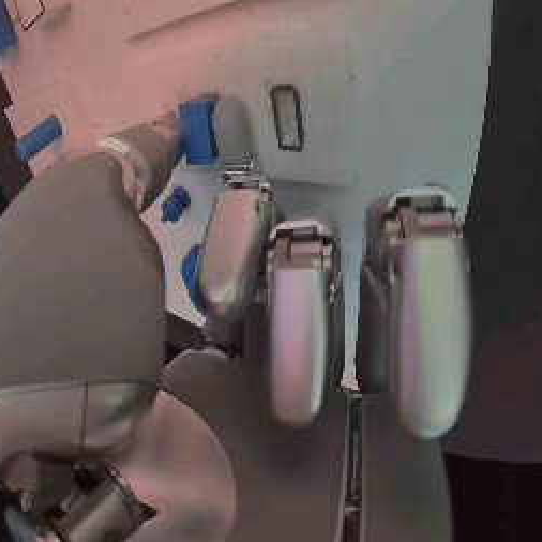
Q1. distance pixel (285, 86) and pixel (198, 136)
I need it in meters. Return JSON.
A1. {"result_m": 0.042}

Q2. distance pixel (440, 28) and pixel (198, 88)
I need it in meters. Return JSON.
A2. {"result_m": 0.102}

Q3. distance pixel (418, 159) and pixel (444, 144)
I need it in meters. Return JSON.
A3. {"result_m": 0.012}

Q4. Please tell me the depth of pixel (418, 159) as seen from the camera. I need it in meters. Return JSON.
A4. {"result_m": 0.111}

